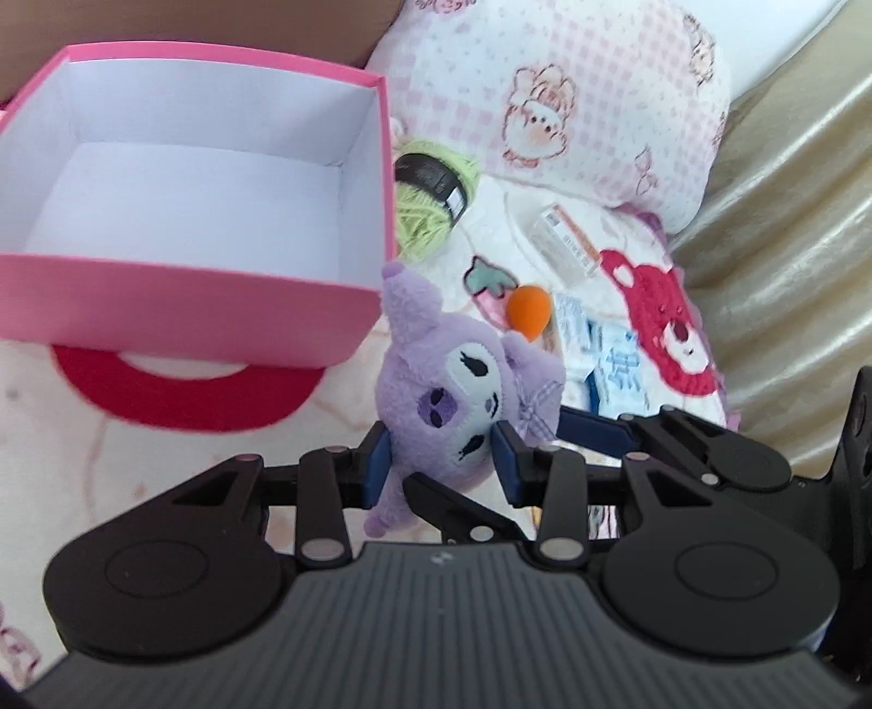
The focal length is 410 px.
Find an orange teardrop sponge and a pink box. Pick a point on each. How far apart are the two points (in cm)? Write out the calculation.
Orange teardrop sponge: at (528, 308), depth: about 35.2 cm
Pink box: at (195, 200), depth: about 27.4 cm
Offset in the image plane: about 28.9 cm
Depth offset = 35.2 - 27.4 = 7.8 cm
Straight-line distance = sqrt(offset in the image plane^2 + depth offset^2) = sqrt(28.9^2 + 7.8^2) = 29.9 cm
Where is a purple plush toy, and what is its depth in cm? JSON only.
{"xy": [452, 377], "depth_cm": 15.2}
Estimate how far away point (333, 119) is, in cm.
30.0
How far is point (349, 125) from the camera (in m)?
0.309
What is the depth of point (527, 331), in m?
0.356
